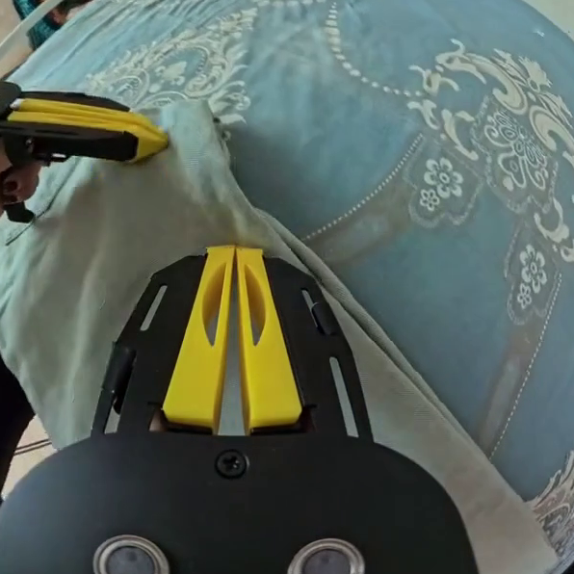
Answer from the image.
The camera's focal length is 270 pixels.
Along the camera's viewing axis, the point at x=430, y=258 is twenty centimetres out.
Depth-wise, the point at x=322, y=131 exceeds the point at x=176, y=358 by fifteen centimetres.
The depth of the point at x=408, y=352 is nineteen centimetres.
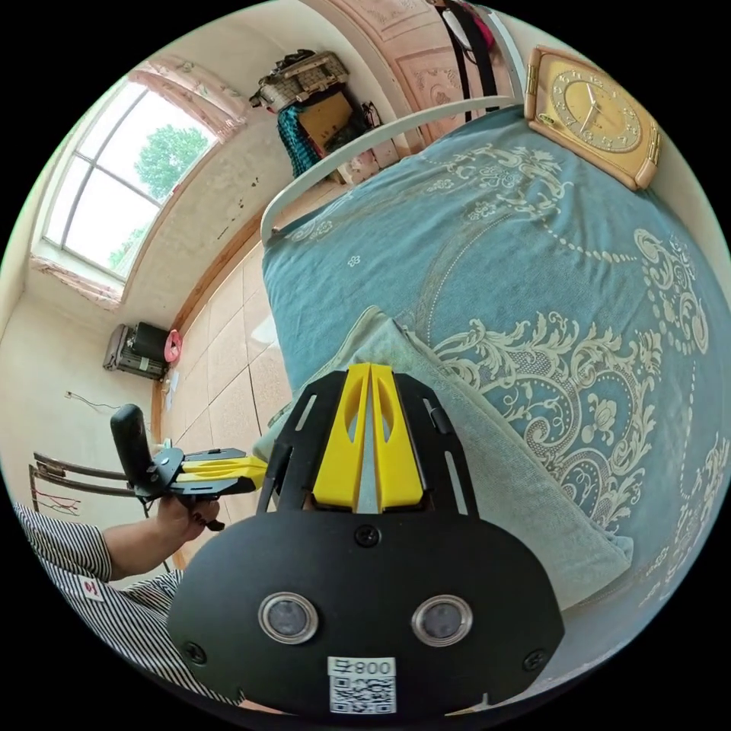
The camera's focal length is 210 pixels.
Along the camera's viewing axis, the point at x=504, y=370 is twenty-one centimetres out.
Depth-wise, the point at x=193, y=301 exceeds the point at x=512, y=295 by two hundred eleven centimetres.
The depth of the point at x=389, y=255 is thirty-one centimetres.
